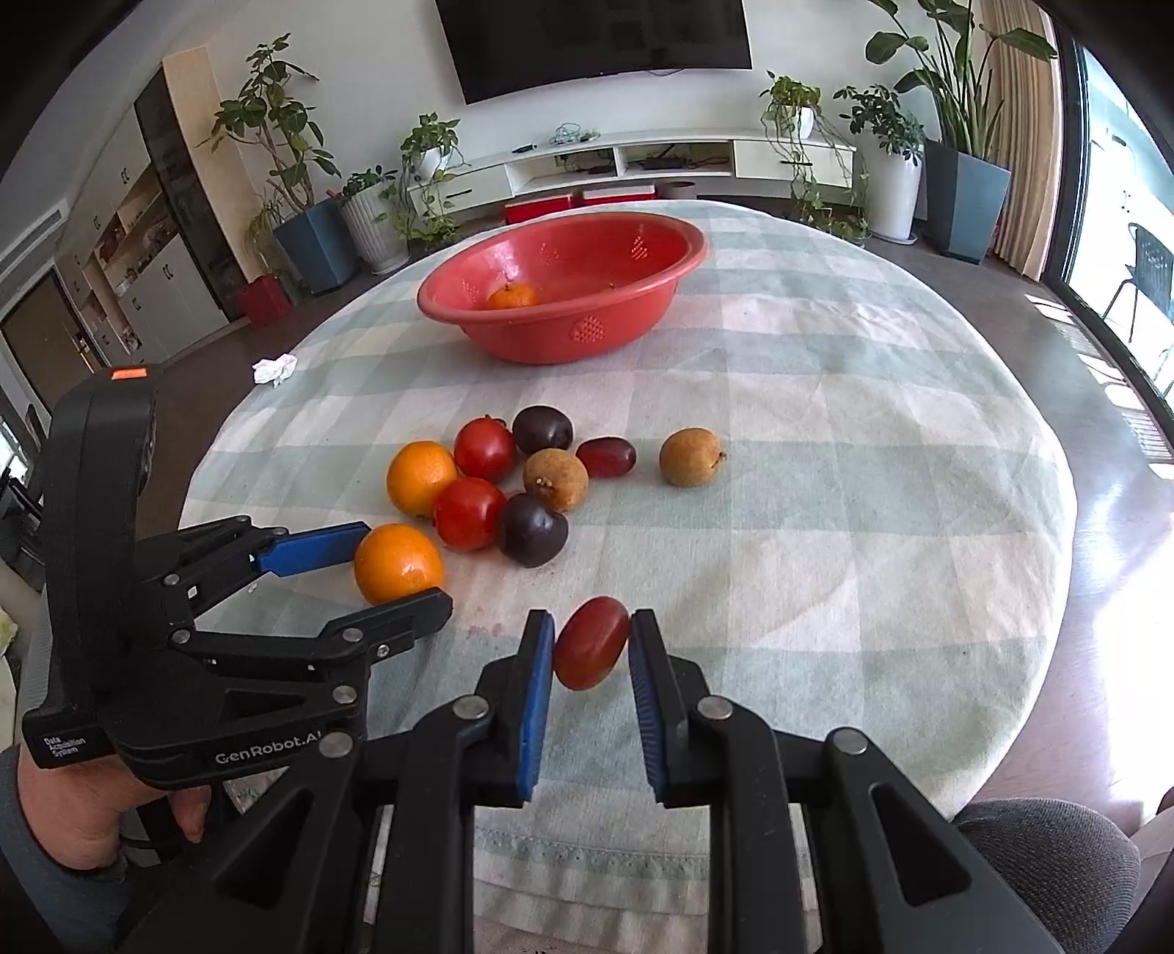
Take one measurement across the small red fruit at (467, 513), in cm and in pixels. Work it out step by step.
Real size ≈ 3.2 cm
Edges: (459, 550), (476, 477)
Apparent size = √((476 − 459)² + (550 − 477)²) = 75 px
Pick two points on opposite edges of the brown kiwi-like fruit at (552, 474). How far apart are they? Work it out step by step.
Real size ≈ 2.9 cm
Edges: (529, 458), (584, 497)
Apparent size = √((584 − 529)² + (497 − 458)²) = 67 px
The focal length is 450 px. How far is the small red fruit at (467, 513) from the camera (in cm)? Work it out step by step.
Depth = focal length × real size ÷ apparent size = 450 × 3.2 ÷ 75 = 19.2 cm
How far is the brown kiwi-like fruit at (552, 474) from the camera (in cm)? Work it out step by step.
Depth = focal length × real size ÷ apparent size = 450 × 2.9 ÷ 67 = 19.5 cm
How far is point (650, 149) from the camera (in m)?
1.572
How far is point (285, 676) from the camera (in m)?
0.110
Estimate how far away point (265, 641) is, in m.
0.112
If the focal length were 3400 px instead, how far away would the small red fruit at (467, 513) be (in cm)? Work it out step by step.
Depth = focal length × real size ÷ apparent size = 3400 × 3.2 ÷ 75 = 145.1 cm
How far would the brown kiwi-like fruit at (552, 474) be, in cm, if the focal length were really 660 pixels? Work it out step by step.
Depth = focal length × real size ÷ apparent size = 660 × 2.9 ÷ 67 = 28.6 cm
